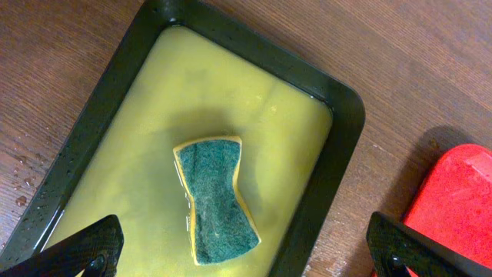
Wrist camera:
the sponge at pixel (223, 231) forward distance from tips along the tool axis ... 6.5 cm
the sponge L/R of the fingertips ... left
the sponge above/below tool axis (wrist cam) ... down by 7.0 cm
